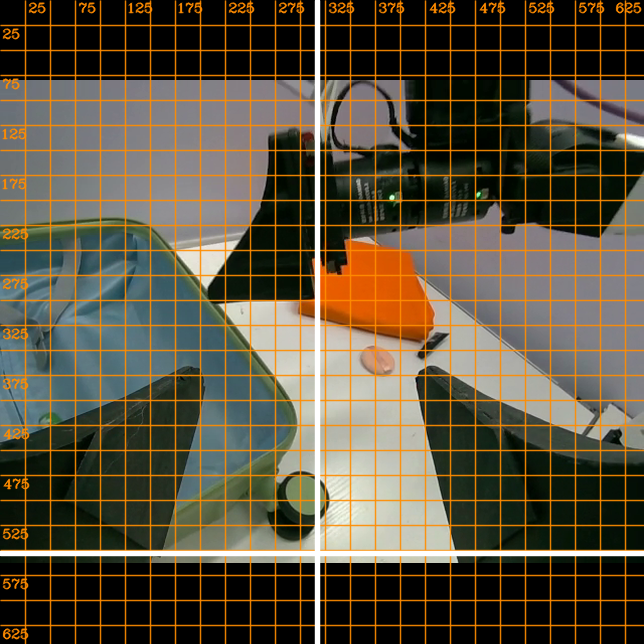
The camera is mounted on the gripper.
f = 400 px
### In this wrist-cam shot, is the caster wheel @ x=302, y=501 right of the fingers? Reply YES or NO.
NO

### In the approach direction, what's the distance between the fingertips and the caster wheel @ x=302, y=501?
Something like 3.4cm.

